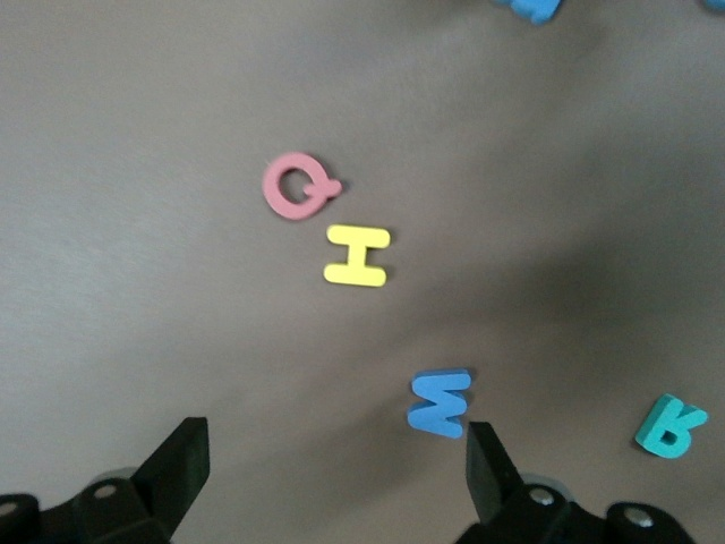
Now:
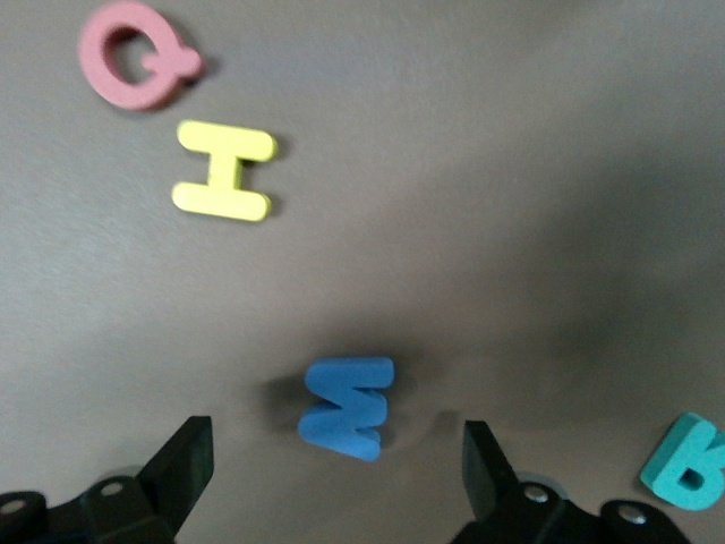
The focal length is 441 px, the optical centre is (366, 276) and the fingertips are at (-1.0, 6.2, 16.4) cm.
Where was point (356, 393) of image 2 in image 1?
[445, 394]
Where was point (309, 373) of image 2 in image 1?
[414, 382]
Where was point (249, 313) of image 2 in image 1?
[374, 345]
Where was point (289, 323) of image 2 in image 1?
[400, 350]
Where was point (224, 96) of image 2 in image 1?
[354, 206]
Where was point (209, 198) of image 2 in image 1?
[349, 274]
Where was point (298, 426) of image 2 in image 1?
[408, 418]
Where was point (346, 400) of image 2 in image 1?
[439, 399]
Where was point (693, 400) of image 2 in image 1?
[667, 385]
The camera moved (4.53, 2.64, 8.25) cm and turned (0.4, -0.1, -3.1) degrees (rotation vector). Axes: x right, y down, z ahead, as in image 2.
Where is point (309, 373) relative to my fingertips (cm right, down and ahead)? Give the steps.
Match in image 1: (414, 382)
Lens distortion: small
Without the rotation = (414, 382) rotated by (-0.4, 0.1, 3.1) degrees = (409, 388)
Shift in x = 409 - 309 = 100 px
Pixels from centre = 409 - 366 = 43 px
Depth = (focal length · move right - pixels from centre · move ahead) / shift = (441 · 4.53 - 43 · 8.25) / 100 = (1997.73 - 354.75) / 100 = 1642.98 / 100 = 16.4 cm
Right of the camera = (x - centre x) · depth / focal length = (309 - 366) · 16.4 / 441 = -2.1 cm
Down from the camera = (y - centre y) · depth / focal length = (373 - 276) · 16.4 / 441 = 3.6 cm
From the fingertips = (right, down, depth) - fingertips = (-2.1, 3.6, 16.4) - (-1.0, 6.2, 16.4) = (-1.1, -2.6, 0.0) cm
Between the fingers? no
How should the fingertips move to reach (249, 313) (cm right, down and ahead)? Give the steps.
Match in image 1: (374, 345)
Lens distortion: small
Without the rotation = (374, 345) rotated by (-0.4, 0.1, 3.1) degrees = (371, 349)
Shift in x = 371 - 249 = 122 px
Pixels from centre = 371 - 366 = 5 px
Depth = (focal length · move right - pixels from centre · move ahead) / shift = (441 · 4.53 - 5 · 8.25) / 122 = (1997.73 - 41.25) / 122 = 1956.48 / 122 = 16.0 cm
Right of the camera = (x - centre x) · depth / focal length = (249 - 366) · 16.0 / 441 = -4.2 cm
Down from the camera = (y - centre y) · depth / focal length = (313 - 276) · 16.0 / 441 = 1.3 cm
From the fingertips = (right, down, depth) - fingertips = (-4.2, 1.3, 16.0) - (-1.0, 6.2, 16.4) = (-3.2, -4.9, -0.4) cm
Between the fingers? no
